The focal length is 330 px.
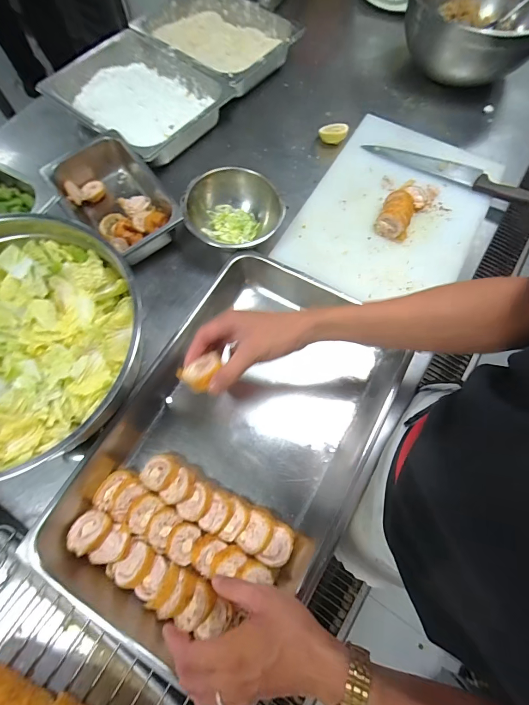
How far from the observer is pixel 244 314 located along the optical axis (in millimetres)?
390

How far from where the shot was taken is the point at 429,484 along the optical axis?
0.912 ft

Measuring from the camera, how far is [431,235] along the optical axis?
2.068ft

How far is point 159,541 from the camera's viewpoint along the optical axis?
44.6 centimetres

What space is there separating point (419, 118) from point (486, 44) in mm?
153

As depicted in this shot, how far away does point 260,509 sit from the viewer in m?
0.47

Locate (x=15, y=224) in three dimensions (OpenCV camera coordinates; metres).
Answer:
(-0.359, -0.185, 0.484)

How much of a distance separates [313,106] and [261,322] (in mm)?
700

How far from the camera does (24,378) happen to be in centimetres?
43.9

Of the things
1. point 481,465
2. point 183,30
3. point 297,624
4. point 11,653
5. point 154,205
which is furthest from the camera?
point 183,30

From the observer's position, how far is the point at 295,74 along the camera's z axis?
813 mm

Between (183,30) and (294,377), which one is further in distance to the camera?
(183,30)

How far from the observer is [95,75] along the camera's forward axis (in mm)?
777

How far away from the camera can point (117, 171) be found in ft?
2.27

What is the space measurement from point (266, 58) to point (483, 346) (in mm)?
758

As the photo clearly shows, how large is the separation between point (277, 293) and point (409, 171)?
39.0 cm

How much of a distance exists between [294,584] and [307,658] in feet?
0.43

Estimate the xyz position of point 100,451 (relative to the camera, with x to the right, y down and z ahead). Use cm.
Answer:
(-24.0, 14.4, 49.0)

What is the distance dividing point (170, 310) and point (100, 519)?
0.34m

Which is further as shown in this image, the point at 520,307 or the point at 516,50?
the point at 516,50

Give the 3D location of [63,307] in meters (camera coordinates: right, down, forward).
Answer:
(-0.286, -0.064, 0.475)

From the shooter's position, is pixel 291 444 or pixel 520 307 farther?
pixel 291 444

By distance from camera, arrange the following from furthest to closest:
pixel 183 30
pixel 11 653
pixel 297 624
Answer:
pixel 183 30, pixel 11 653, pixel 297 624
